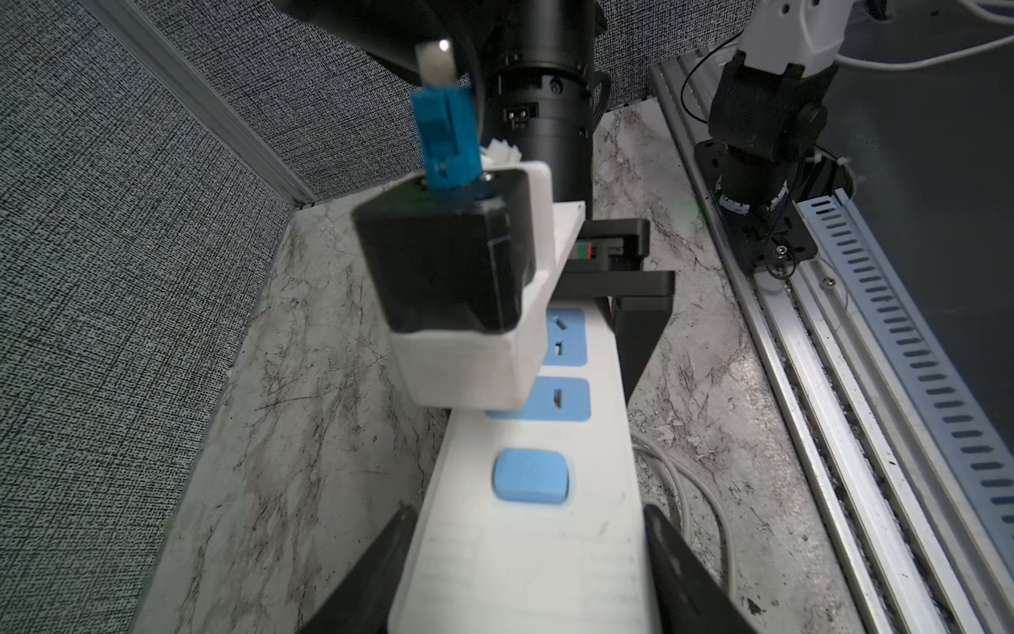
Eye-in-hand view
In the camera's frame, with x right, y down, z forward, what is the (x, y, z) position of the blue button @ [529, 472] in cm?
(0.3, 3.7, 9.4)
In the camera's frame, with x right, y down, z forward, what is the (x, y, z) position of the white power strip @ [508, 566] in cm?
(-0.2, 5.2, 8.1)
